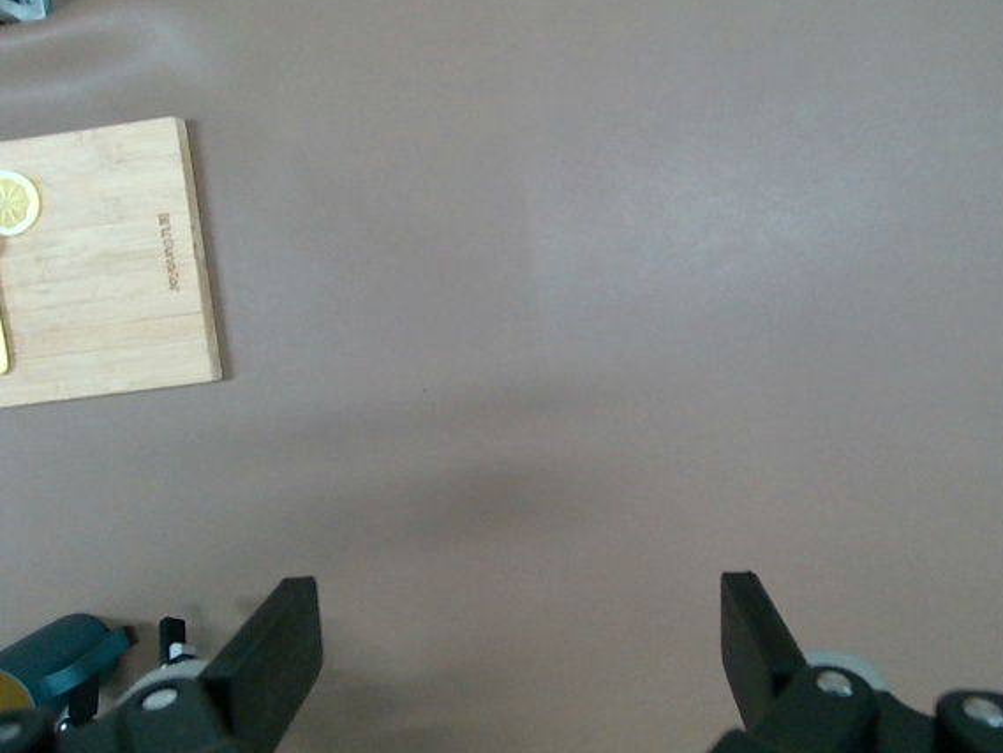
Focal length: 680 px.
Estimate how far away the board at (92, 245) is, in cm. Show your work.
True size ~ 23.5 cm
Opposite edges: (79, 132), (111, 393)
Size in pixels = sqrt((111 - 79)**2 + (393 - 132)**2) = 263 px
Distance from the camera = focal length * true size / size in pixels = 680 * 23.5 / 263 = 60.8 cm
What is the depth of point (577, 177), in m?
0.586
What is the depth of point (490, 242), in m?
0.595
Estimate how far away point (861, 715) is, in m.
0.097
